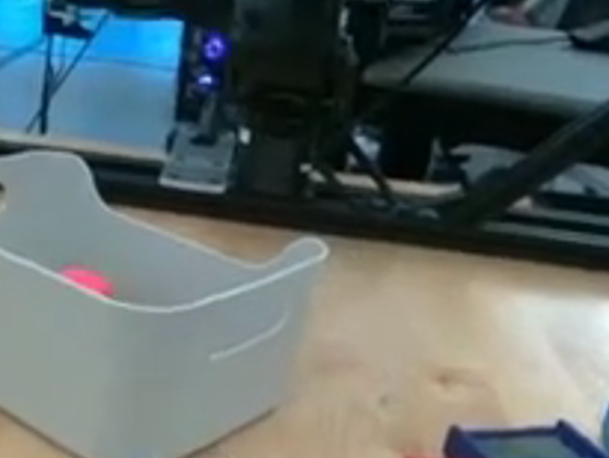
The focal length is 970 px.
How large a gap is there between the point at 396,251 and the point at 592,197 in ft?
0.883

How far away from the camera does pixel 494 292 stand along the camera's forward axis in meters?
0.708

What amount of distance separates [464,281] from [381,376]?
187 mm

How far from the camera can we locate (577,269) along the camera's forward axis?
2.582 feet

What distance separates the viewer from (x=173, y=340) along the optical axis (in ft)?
1.241

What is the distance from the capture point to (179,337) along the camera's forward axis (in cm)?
37.9

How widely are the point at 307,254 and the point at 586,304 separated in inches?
11.89

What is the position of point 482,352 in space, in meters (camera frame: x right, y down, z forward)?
(0.102, 0.074, 0.602)

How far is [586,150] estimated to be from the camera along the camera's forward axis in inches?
31.08

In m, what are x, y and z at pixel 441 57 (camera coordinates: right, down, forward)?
(0.149, -0.196, 1.209)

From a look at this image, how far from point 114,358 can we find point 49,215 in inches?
8.23

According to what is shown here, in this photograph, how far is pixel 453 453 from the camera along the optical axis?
46.6 cm

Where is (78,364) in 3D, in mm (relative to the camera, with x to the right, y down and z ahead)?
(-93, 56, 390)

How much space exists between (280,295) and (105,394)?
9.3 centimetres

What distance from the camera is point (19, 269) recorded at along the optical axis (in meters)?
0.396

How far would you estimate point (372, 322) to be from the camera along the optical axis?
2.029ft

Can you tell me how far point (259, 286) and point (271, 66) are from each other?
0.327 m

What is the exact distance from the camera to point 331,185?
772 millimetres
